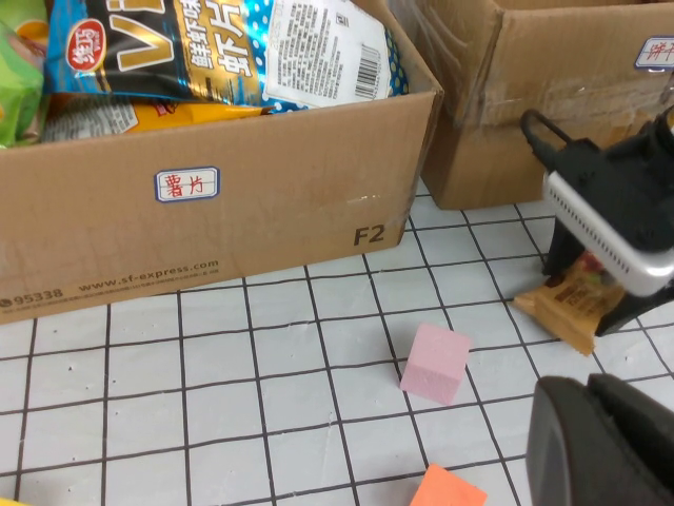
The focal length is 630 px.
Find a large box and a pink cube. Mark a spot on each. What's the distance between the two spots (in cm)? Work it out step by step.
Large box: pixel (296, 189), depth ≈ 41.4 cm
Pink cube: pixel (438, 355), depth ≈ 40.0 cm
Gap in the image plane ≈ 14.0 cm
Depth gap = 41.4 - 40.0 = 1.4 cm
Distance = sqrt(gap in the image plane^2 + depth gap^2) = sqrt(14.0^2 + 1.4^2) = 14.1 cm
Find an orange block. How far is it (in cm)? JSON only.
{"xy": [440, 489], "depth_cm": 34.3}
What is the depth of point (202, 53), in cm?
35.9
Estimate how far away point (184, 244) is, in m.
0.421
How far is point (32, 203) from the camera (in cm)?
35.5
